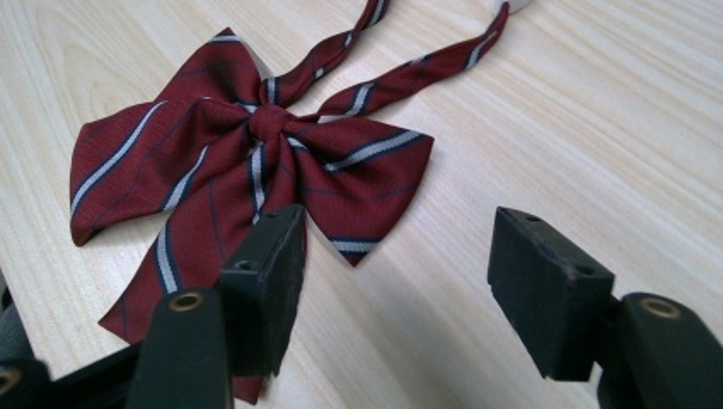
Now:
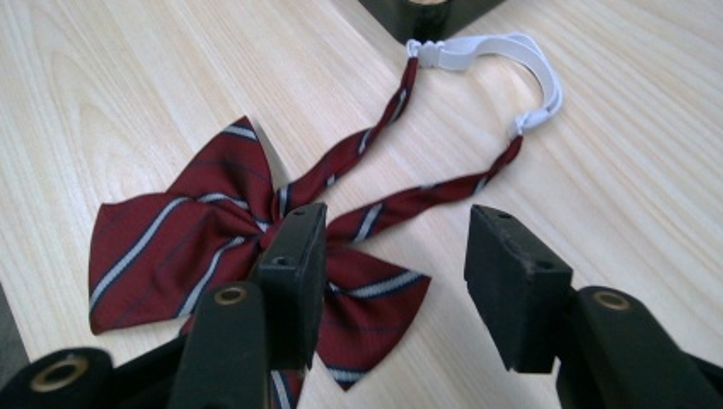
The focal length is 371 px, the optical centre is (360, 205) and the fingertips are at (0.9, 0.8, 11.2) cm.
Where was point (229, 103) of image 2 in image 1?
[212, 26]
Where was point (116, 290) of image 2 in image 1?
[98, 191]
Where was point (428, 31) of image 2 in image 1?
out of view
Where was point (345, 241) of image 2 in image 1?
[339, 113]
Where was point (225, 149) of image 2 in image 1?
[210, 55]
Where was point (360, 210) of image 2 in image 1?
[351, 89]
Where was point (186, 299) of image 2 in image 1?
[172, 190]
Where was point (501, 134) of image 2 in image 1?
[488, 19]
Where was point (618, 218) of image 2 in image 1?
[621, 74]
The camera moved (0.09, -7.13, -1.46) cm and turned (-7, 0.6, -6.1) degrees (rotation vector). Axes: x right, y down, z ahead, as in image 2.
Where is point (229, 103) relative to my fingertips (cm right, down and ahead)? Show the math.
Same point in image 1: (212, 26)
Lens distortion: small
Without the rotation = (212, 26) rotated by (7, -0.6, 6.1) degrees = (220, -51)
Shift in y = -51 − 103 = -154 px
Pixels from centre = -51 − 205 = -256 px
Depth = (focal length × move down − pixels from centre × move ahead) / shift = (371 × (-7.13) − (-256) × (-1.46)) / (-154) = (-2645.23 − 373.76) / (-154) = -3018.99 / (-154) = 19.6 cm
Right of the camera = (x − centre x) × depth / focal length = (229 − 360) × 19.6 / 371 = -6.9 cm
Down from the camera = (y − centre y) × depth / focal length = (103 − 205) × 19.6 / 371 = -5.4 cm
Offset = (right, down, depth) − fingertips = (-6.9, -5.4, 19.6) − (0.9, 0.8, 11.2) = (-7.8, -6.2, 8.4) cm
Between the fingers? no
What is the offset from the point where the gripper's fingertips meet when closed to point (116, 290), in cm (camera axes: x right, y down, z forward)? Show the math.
Same point in image 1: (98, 191)
Lens distortion: small
Without the rotation = (98, 191) rotated by (7, -0.6, 6.1) degrees = (93, 116)
Shift in y = 116 − 290 = -174 px
Pixels from centre = 116 − 205 = -89 px
Depth = (focal length × move down − pixels from centre × move ahead) / shift = (371 × (-7.13) − (-89) × (-1.46)) / (-174) = (-2645.23 − 129.94) / (-174) = -2775.17 / (-174) = 15.9 cm
Right of the camera = (x − centre x) × depth / focal length = (116 − 360) × 15.9 / 371 = -10.5 cm
Down from the camera = (y − centre y) × depth / focal length = (290 − 205) × 15.9 / 371 = 3.6 cm
Offset = (right, down, depth) − fingertips = (-10.5, 3.6, 15.9) − (0.9, 0.8, 11.2) = (-11.4, 2.8, 4.7) cm
Between the fingers? no
